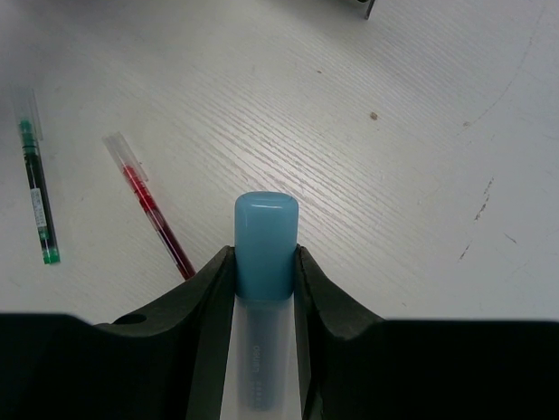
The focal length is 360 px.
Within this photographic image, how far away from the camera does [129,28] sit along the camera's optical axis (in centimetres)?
28.5

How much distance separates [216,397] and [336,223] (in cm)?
19.1

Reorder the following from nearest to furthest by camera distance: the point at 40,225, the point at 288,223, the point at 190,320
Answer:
the point at 190,320 < the point at 288,223 < the point at 40,225

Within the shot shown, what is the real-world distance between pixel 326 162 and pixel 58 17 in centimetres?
24.6

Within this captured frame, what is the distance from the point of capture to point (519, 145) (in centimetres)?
27.8

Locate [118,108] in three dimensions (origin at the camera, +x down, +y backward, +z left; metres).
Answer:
(-0.081, -0.281, 0.128)

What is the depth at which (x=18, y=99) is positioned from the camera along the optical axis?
28.2cm

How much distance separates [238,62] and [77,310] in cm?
23.2

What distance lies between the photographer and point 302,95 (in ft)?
0.92

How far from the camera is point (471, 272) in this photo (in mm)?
272

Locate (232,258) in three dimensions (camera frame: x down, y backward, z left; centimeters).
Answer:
(1.8, -13.0, 1.7)

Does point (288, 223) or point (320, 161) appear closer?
point (288, 223)

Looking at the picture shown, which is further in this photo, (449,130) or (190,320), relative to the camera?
(449,130)

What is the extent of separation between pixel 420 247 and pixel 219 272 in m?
0.21

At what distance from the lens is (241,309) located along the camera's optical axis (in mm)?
140

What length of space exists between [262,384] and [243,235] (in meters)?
0.07

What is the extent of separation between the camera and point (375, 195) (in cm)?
27.6

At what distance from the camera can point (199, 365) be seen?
0.07 m

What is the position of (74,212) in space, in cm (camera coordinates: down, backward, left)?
(0.2, -27.7, 16.1)

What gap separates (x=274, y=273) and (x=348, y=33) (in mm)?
230

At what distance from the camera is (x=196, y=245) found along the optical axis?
274 mm

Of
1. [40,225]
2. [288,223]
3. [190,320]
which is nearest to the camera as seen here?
[190,320]
